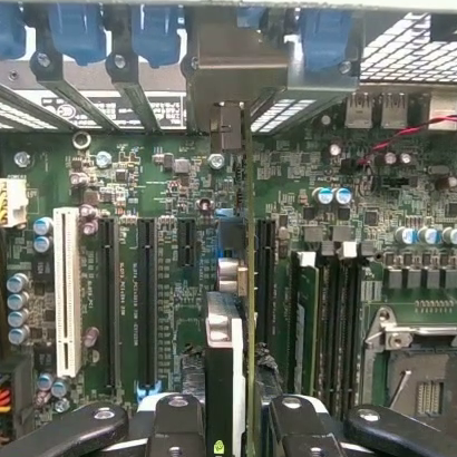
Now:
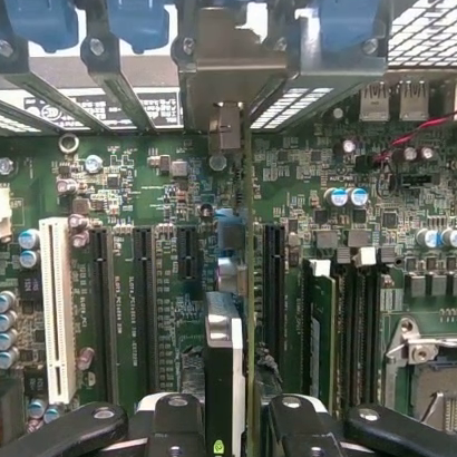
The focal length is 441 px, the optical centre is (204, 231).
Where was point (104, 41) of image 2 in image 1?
[125, 57]
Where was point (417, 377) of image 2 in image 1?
[393, 362]
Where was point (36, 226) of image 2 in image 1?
[50, 215]
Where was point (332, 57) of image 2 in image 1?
[314, 75]
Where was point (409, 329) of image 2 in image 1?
[387, 318]
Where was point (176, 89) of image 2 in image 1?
[180, 94]
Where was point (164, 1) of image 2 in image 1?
[177, 27]
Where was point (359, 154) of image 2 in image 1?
[345, 157]
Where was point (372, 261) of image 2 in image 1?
[353, 254]
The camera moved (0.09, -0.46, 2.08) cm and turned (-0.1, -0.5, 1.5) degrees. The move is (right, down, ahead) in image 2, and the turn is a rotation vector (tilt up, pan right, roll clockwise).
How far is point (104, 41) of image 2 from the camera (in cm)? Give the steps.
Same point in image 1: (125, 57)
Lens distortion: small
Corrected for the turn = (125, 57) rotated by (0.1, 0.5, -1.5) degrees = (124, 58)
Disparity in x = 124 − 104 = 20 px
Pixels from centre = 124 − 204 = -80 px
Depth = (focal length × move right − pixels from centre × move ahead) / disparity = (441 × 0.09 − (-80) × 2.08) / 20 = (39.69 − (-166.4)) / 20 = 206.09 / 20 = 10.3 cm
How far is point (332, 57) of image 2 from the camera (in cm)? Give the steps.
Same point in image 1: (314, 75)
Lens distortion: small
Corrected for the turn = (314, 75) rotated by (0.1, 0.5, -1.5) degrees = (314, 71)
Disparity in x = 314 − 332 = -18 px
Pixels from centre = 314 − 204 = 110 px
Depth = (focal length × move right − pixels from centre × move ahead) / disparity = (441 × 0.09 − 110 × 2.08) / (-18) = (39.69 − 228.8) / (-18) = -189.11 / (-18) = 10.5 cm
